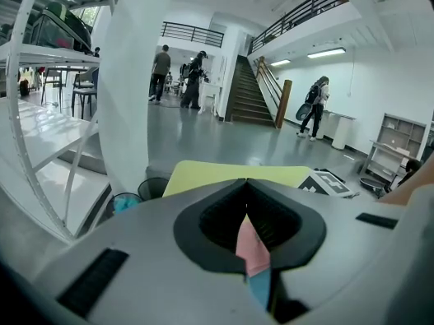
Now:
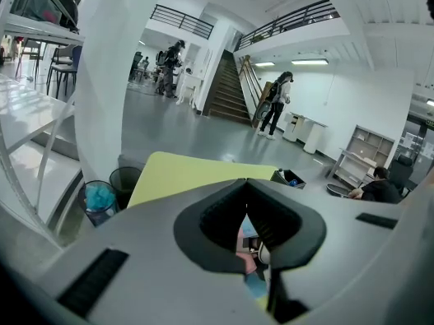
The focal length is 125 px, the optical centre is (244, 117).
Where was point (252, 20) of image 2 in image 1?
[260, 21]
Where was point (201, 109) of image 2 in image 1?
[223, 116]
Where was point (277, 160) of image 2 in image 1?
[305, 159]
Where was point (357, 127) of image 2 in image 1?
[386, 115]
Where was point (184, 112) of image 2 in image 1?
[207, 120]
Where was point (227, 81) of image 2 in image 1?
[245, 84]
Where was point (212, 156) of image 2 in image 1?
[238, 161]
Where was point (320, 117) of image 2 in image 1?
[346, 109]
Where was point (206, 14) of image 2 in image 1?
[214, 23]
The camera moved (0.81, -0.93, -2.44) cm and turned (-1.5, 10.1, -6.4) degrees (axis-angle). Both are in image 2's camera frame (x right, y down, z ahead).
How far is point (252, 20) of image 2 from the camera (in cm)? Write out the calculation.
Match in image 1: (260, 21)
Lens distortion: too large to triangulate
Depth ≈ 544.3 cm
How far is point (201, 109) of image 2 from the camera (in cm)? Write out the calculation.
Match in image 1: (223, 116)
Lens distortion: small
Without the rotation = (223, 116) rotated by (1.5, -10.1, 6.4) degrees = (200, 109)
Shift in x = 200 - 201 = -1 px, too small to triangulate
Depth ≈ 244.1 cm
